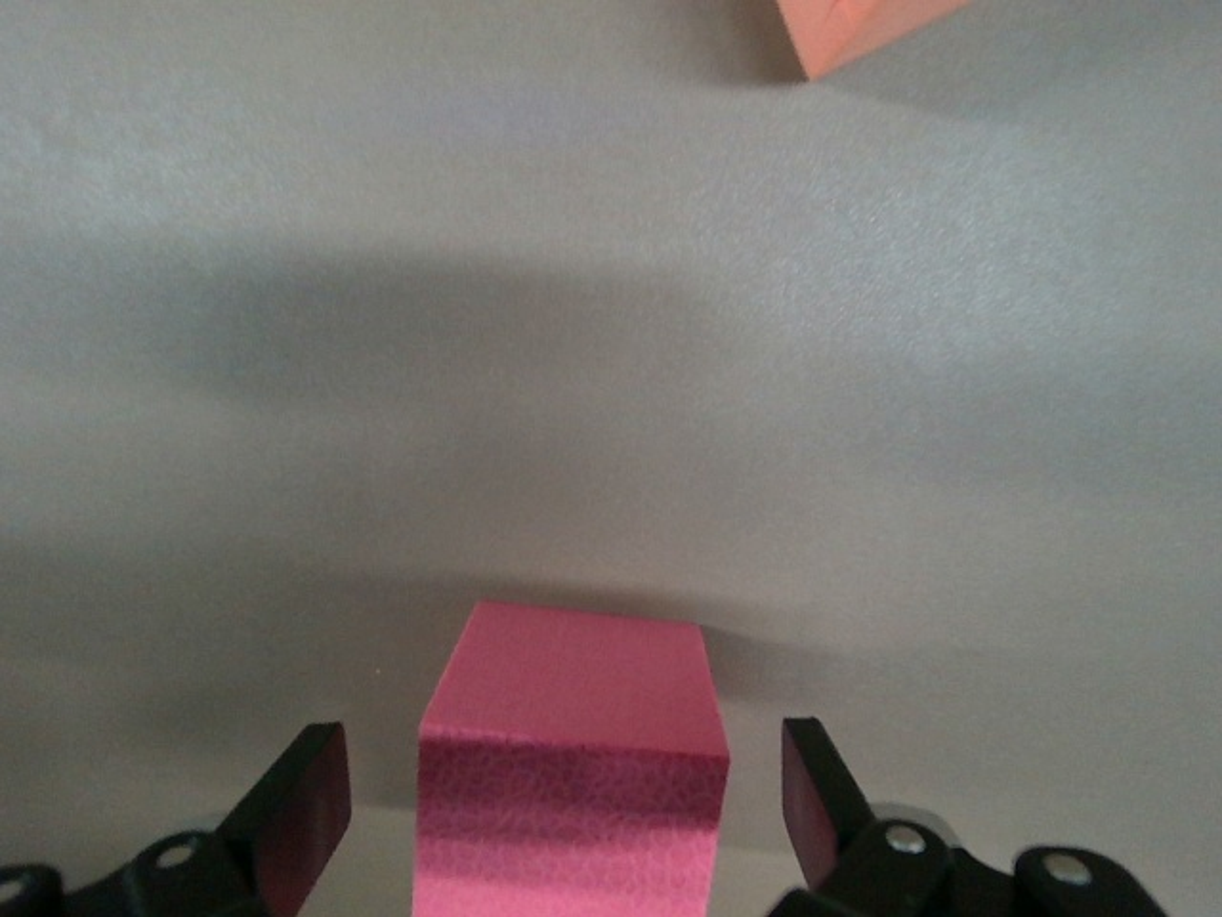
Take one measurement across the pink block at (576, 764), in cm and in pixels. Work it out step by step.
True size: about 5.7 cm
Edge pixels: (421, 757), (726, 772)
Size in pixels = sqrt((726 - 421)^2 + (772 - 757)^2) = 305 px
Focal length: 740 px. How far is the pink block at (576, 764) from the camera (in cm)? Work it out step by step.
Depth = focal length * true size / size in pixels = 740 * 5.7 / 305 = 13.8 cm
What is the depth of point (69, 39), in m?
0.167
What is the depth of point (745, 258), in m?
0.175
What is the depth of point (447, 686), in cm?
15.4
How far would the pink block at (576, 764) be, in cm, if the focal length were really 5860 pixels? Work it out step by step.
Depth = focal length * true size / size in pixels = 5860 * 5.7 / 305 = 109.5 cm
